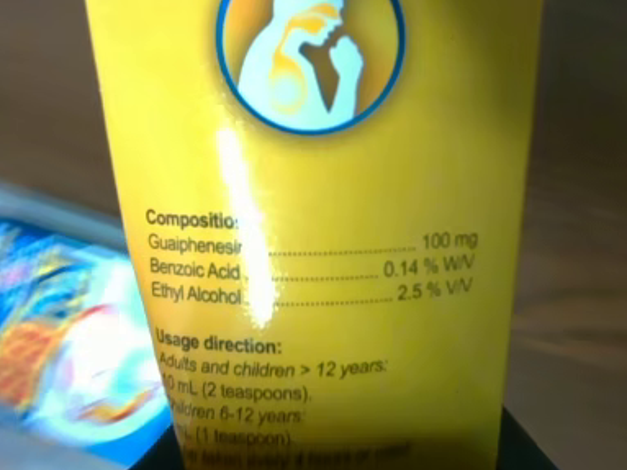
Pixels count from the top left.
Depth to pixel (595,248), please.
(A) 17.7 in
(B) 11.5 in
B

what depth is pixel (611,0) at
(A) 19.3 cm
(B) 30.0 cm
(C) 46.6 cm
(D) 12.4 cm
B

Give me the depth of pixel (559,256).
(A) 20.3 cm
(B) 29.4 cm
B

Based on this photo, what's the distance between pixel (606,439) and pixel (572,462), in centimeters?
2.2 cm

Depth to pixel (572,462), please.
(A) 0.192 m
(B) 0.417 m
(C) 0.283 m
C

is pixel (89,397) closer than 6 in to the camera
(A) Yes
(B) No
B

